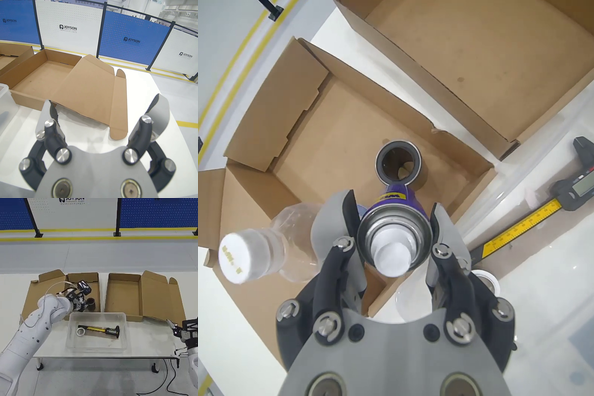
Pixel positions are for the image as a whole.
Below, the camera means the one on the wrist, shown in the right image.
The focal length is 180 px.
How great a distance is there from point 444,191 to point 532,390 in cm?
29.5

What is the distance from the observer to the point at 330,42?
0.992 ft

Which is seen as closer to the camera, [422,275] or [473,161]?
[473,161]

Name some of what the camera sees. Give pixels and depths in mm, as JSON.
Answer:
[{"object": "can", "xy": [392, 244], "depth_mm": 93}]

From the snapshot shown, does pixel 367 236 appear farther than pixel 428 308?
No

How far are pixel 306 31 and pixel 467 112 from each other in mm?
1817

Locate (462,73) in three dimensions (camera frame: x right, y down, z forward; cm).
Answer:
(9.0, -16.9, 24.3)

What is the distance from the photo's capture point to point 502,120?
0.228m

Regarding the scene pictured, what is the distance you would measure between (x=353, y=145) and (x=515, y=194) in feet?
0.769

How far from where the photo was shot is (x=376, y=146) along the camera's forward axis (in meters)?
0.270

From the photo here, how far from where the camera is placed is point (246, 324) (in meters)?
0.335

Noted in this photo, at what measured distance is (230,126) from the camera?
1512 millimetres

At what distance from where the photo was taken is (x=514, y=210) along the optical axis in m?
0.220

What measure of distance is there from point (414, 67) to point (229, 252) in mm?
239

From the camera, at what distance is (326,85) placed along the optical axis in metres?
0.298

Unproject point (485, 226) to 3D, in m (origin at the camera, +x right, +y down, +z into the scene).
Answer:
(0.114, 0.036, 0.228)

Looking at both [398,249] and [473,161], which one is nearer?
[398,249]

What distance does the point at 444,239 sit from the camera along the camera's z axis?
10.5cm
